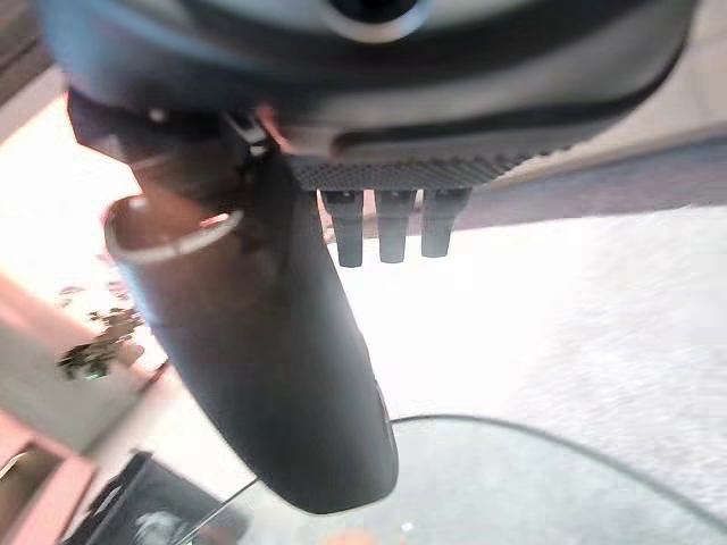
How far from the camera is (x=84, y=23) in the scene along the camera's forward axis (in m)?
0.042

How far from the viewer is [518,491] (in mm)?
234

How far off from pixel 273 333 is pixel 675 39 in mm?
77

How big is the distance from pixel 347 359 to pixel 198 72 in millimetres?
56

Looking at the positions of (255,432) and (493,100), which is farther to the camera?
(255,432)

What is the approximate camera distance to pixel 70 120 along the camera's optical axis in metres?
0.052

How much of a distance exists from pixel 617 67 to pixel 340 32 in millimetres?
39

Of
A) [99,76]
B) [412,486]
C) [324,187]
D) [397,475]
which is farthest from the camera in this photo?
[412,486]

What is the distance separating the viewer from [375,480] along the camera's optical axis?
0.305 feet

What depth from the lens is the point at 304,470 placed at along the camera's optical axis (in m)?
0.079

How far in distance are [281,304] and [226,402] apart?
2.3 cm

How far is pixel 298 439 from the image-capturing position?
74 mm

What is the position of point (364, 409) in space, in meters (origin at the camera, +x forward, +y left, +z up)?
(0.084, -0.001, -0.031)

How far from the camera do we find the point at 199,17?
0.135 ft

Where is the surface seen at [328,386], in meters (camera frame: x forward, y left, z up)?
(0.073, 0.007, -0.022)

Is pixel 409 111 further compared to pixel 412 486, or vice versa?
pixel 412 486

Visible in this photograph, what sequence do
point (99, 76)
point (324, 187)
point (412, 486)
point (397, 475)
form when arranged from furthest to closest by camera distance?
point (412, 486)
point (397, 475)
point (324, 187)
point (99, 76)

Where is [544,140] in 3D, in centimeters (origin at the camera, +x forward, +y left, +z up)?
(5.5, -2.9, 2.3)

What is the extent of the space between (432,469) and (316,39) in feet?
0.894

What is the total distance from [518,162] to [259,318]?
5.4cm

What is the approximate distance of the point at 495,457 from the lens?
25.5 centimetres

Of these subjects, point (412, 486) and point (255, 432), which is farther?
point (412, 486)

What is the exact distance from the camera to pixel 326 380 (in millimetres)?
72
